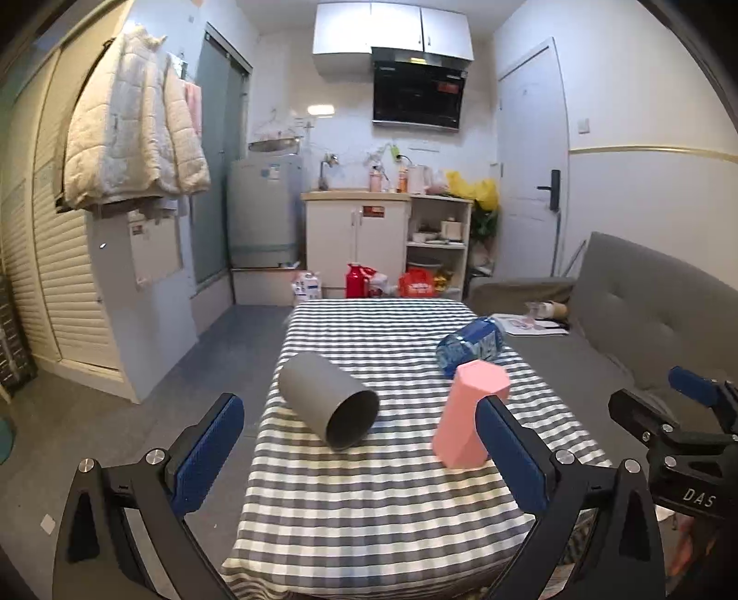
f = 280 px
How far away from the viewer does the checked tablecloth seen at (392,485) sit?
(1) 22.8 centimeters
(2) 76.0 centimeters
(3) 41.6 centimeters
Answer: (1)
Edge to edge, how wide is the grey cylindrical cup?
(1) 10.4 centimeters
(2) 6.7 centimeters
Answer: (2)
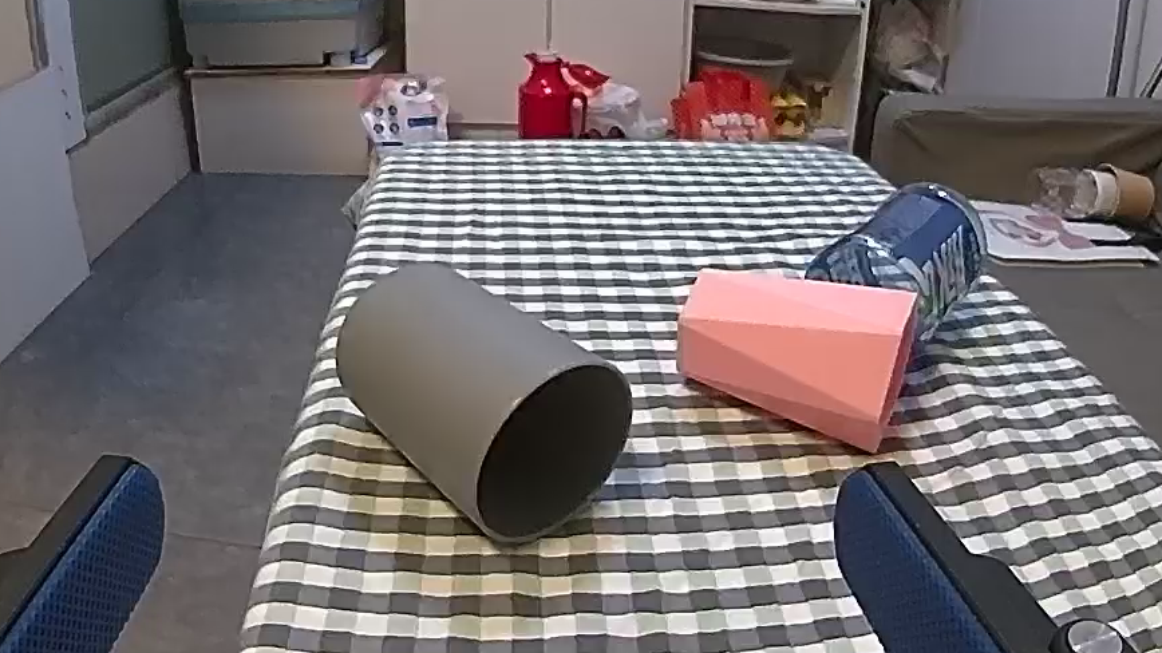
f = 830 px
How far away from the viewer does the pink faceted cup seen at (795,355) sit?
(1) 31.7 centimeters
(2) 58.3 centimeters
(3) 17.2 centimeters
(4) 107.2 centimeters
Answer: (1)
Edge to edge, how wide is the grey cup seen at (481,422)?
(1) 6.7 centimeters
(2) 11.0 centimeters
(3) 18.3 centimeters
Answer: (1)
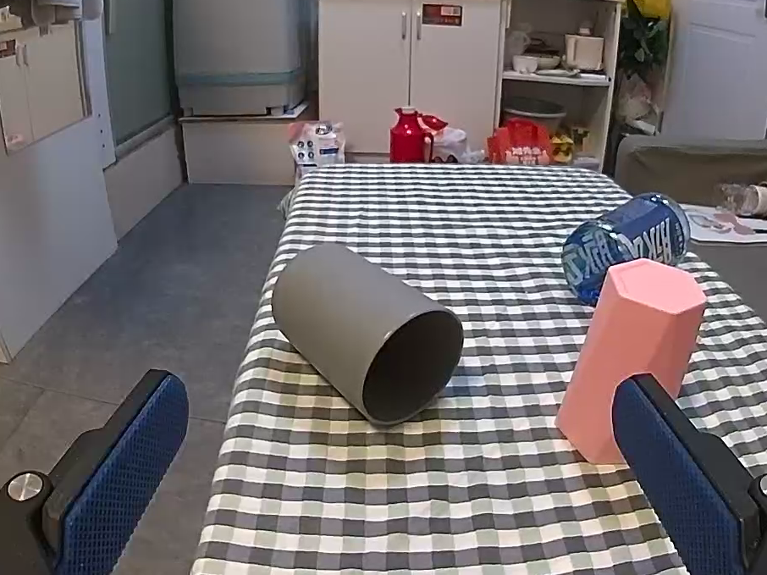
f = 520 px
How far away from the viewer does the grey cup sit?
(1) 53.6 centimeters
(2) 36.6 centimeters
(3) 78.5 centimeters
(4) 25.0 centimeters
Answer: (4)
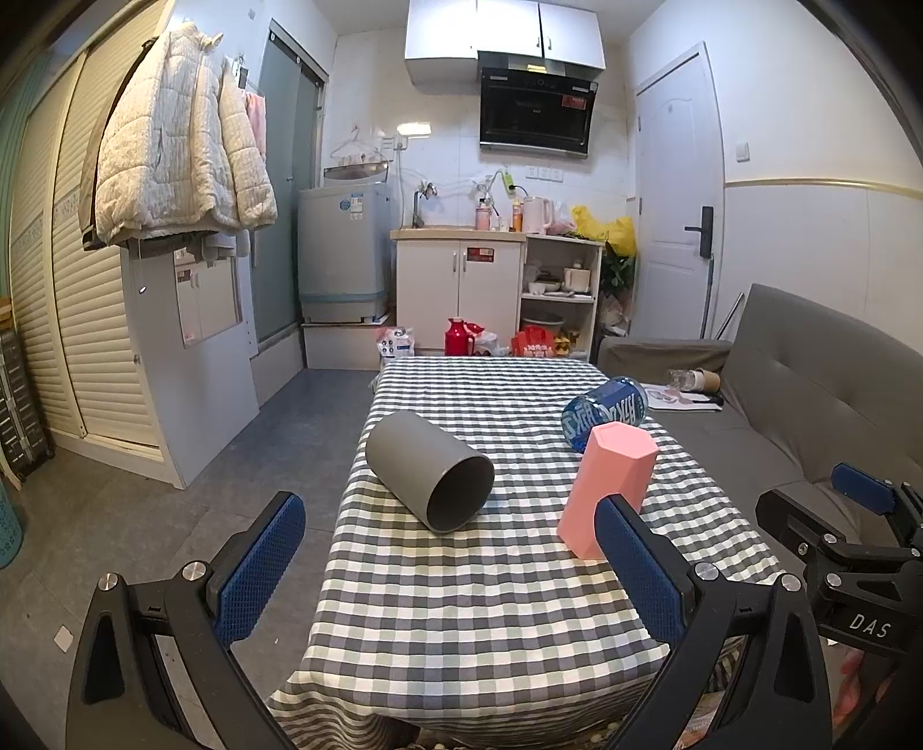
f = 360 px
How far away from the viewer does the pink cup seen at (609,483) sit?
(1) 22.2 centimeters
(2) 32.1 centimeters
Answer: (1)
